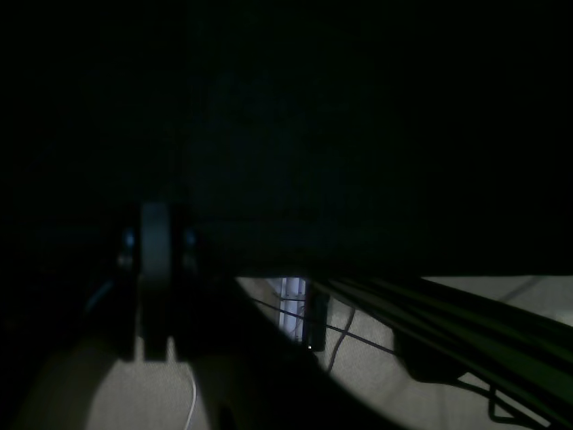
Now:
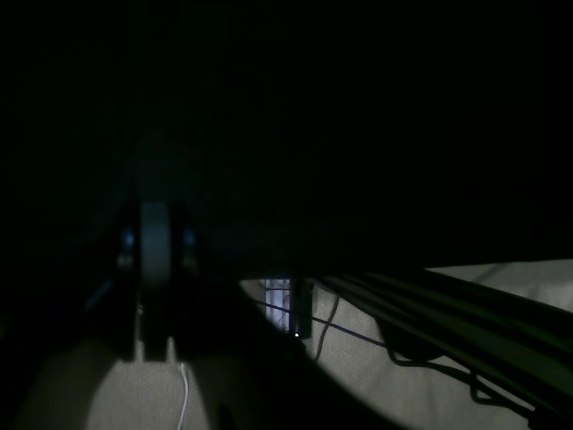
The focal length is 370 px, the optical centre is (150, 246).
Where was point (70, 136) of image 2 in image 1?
[132, 129]
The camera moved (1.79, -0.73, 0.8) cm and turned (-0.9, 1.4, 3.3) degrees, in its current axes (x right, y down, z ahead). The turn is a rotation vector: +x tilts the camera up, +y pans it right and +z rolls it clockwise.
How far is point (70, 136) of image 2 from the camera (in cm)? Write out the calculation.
Same point in image 1: (132, 129)
Lens distortion: small
Corrected for the turn = (132, 129) rotated by (0.9, -1.4, -3.3) degrees = (116, 124)
Shift in x = 116 - 70 = 46 px
Pixels from centre = 116 - 150 = -34 px
Depth = (focal length * move right - pixels from centre * move ahead) / shift = (370 * 1.79 - (-34) * 0.8) / 46 = (662.3 - (-27.2)) / 46 = 689.5 / 46 = 15.0 cm
